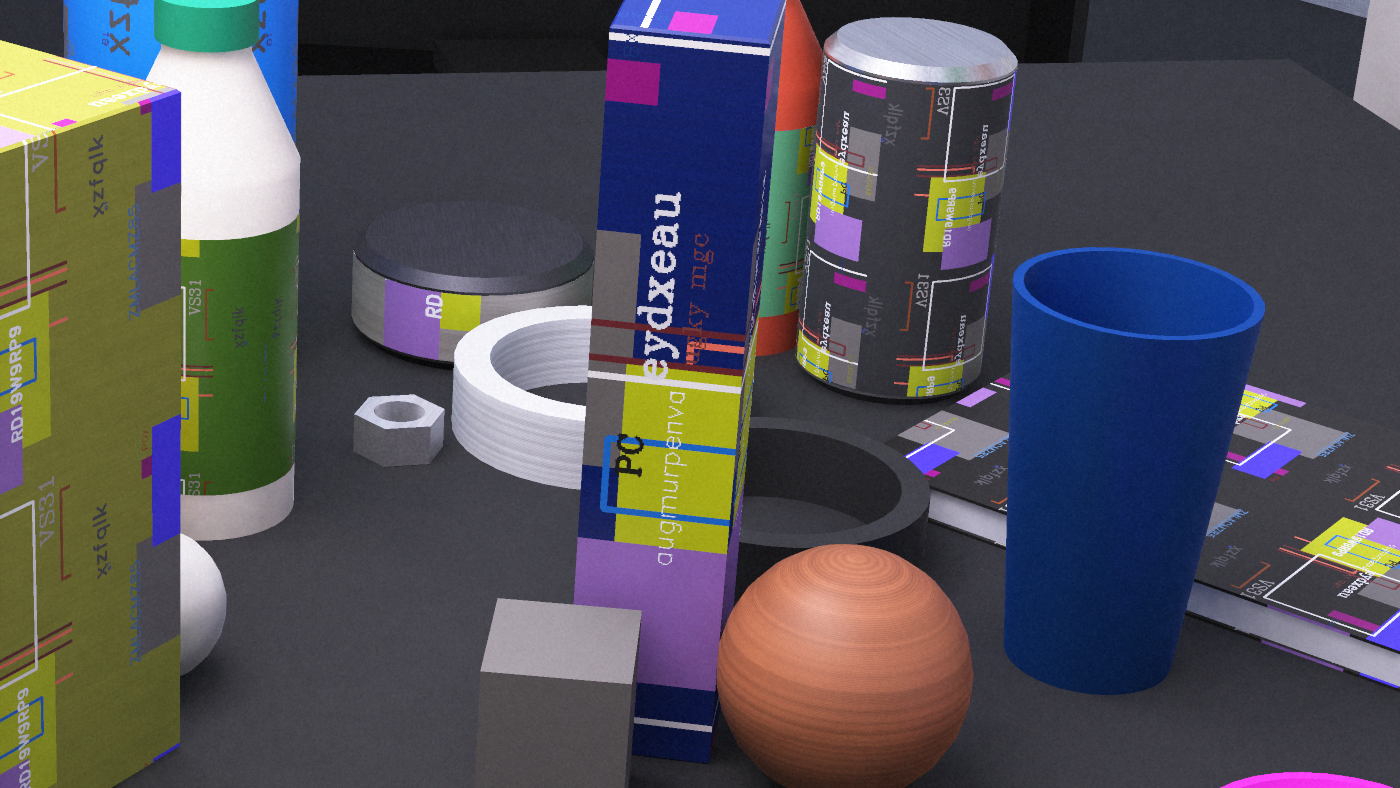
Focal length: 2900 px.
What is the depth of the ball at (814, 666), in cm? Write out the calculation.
Real size ≈ 6.5 cm
Edge pixels: (717, 666), (971, 666)
Size in pixels = 971 - 717 = 254 px
Distance from the camera = focal length × real size / size in pixels = 2900 × 6.5 / 254 = 74.2 cm
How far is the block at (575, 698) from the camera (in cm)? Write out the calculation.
Real size ≈ 3.8 cm
Edge pixels: (479, 692), (634, 703)
Size in pixels = √((634 - 479)² + (703 - 692)²) = 155 px
Distance from the camera = focal length × real size / size in pixels = 2900 × 3.8 / 155 = 71.1 cm
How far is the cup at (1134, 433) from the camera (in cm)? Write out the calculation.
Real size ≈ 12.6 cm
Edge pixels: (1128, 693), (1139, 250)
Size in pixels = √((1139 - 1128)² + (693 - 250)²) = 443 px
Distance from the camera = focal length × real size / size in pixels = 2900 × 12.6 / 443 = 82.5 cm
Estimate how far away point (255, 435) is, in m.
0.864
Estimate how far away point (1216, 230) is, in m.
1.196
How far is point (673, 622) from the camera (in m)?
0.755
